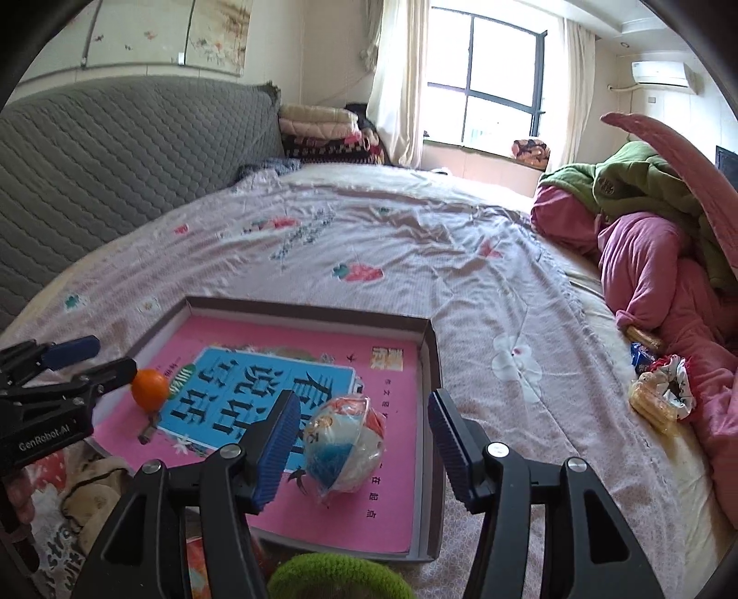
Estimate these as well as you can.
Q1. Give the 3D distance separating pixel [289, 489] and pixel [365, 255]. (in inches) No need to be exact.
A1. 15 in or so.

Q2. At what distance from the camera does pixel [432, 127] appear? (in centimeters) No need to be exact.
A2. Roughly 264 cm.

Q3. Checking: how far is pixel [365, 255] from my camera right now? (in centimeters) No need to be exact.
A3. The depth is 47 cm.

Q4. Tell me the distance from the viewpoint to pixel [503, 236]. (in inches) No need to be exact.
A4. Roughly 23 in.

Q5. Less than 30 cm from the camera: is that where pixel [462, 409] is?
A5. yes

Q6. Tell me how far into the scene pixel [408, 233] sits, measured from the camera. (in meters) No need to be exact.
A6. About 0.56 m from the camera.

